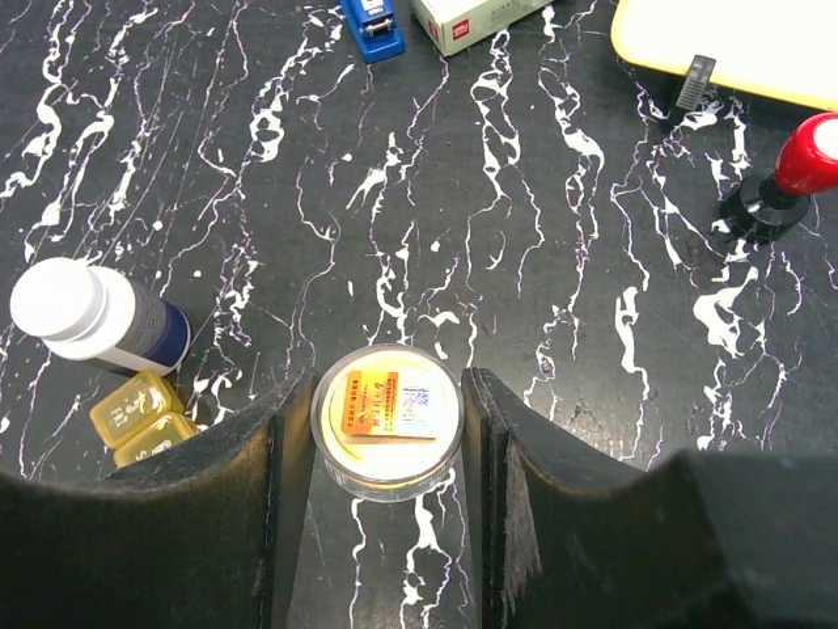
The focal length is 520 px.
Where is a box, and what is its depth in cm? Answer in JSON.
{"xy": [455, 25], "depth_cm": 34.4}
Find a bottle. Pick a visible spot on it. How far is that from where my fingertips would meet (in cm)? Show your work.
Where the fingertips would meet: at (391, 377), depth ≈ 14.9 cm
Bottle: at (88, 313), depth ≈ 23.9 cm
Forward = object depth − fingertip depth = 23.9 − 14.9 = 9.0 cm
Right of the fingertips ≈ -14.7 cm
Down from the fingertips ≈ -1.9 cm
Total distance = √(forward² + right² + down²) = √(9.0² + (-14.7)² + (-1.9)²) = 17.3 cm
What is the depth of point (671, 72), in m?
0.32
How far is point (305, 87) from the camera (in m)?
0.37
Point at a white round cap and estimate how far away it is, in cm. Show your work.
Position in the image: (56, 302)
Opposite edges: (11, 298), (104, 298)
Size in the image = 104 − 11 = 93 px
Actual size ≈ 4.1 cm
Distance = focal length × actual size / size in the image = 520 × 4.1 / 93 = 22.9 cm
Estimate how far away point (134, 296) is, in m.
0.26
